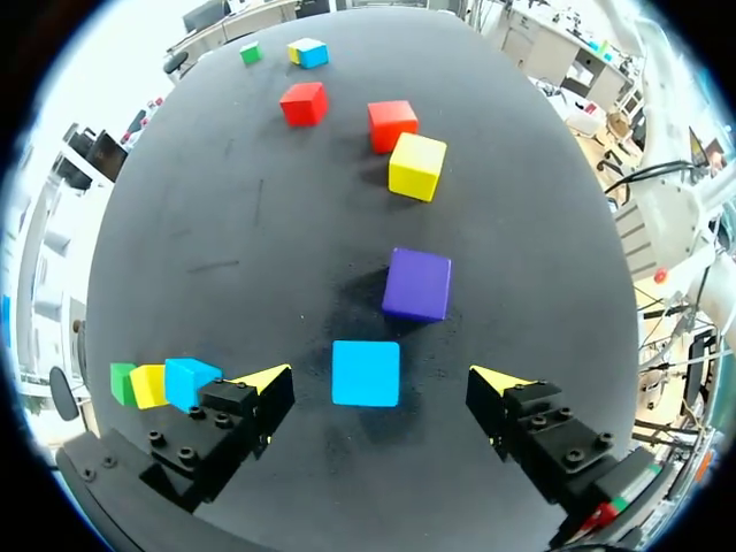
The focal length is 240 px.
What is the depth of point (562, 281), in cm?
14.0
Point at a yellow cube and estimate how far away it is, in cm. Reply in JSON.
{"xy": [415, 166], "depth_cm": 12.8}
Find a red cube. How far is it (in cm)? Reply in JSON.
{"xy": [389, 117], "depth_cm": 13.9}
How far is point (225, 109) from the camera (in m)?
0.198
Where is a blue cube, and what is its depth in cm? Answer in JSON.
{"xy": [363, 365], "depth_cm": 10.3}
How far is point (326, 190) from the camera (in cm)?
16.0
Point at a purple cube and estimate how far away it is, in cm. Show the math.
Pixel: (418, 286)
Opposite edges: (412, 317), (425, 253)
Apparent size = sqrt((425 - 412)**2 + (317 - 253)**2) = 65 px
Physical size ~ 3.1 cm
Depth = focal length * physical size / apparent size = 240 * 3.1 / 65 = 11.4 cm
